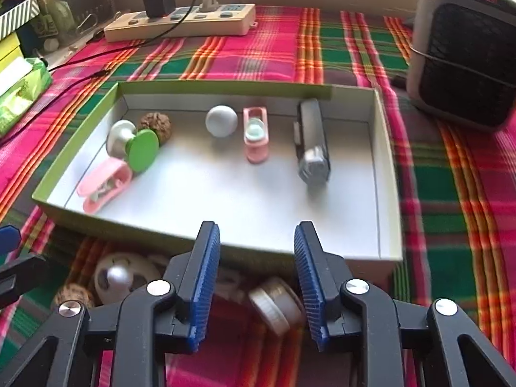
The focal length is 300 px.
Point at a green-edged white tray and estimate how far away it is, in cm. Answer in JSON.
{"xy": [383, 169], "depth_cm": 18.7}
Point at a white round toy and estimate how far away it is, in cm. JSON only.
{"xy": [118, 274], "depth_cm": 14.6}
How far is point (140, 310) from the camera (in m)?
0.068
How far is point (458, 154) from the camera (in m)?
0.217
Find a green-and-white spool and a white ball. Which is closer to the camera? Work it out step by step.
Green-and-white spool: pixel (135, 145), depth ≈ 21.1 cm
White ball: pixel (221, 121), depth ≈ 23.6 cm
Compare the depths: 21.1 < 23.6
Closer to the camera: green-and-white spool
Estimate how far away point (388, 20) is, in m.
0.432
